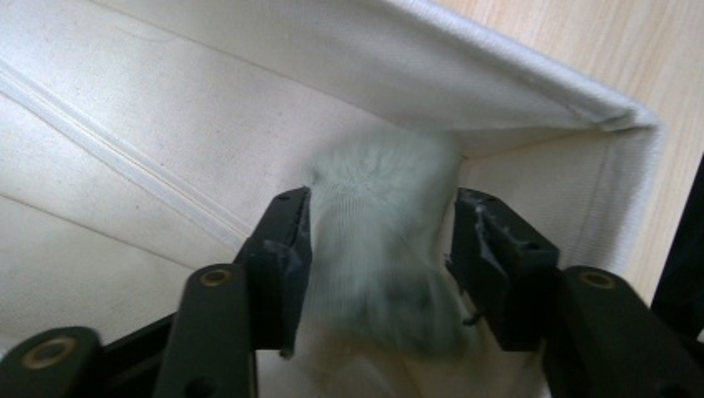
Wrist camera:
[request] what depth is point (508, 138) at
Answer in cm. Digits only.
[reply] 12.5
[request] If you measured from the camera, would the pale green fuzzy sock at (382, 224) or point (316, 42) be closer?
[reply] point (316, 42)
[request] In this picture, how far from the camera is point (65, 52)? Answer in cm. Digits only.
[reply] 16.2
[request] is the camera less than 40 centimetres away from point (653, 48)
Return a boolean.
[reply] true
[request] How far off is point (186, 249) from whoever took this picture? Answer in cm. Digits only.
[reply] 16.6
[request] Which is closer to where the photo was taken from, point (321, 254) or point (528, 155)?
[reply] point (528, 155)
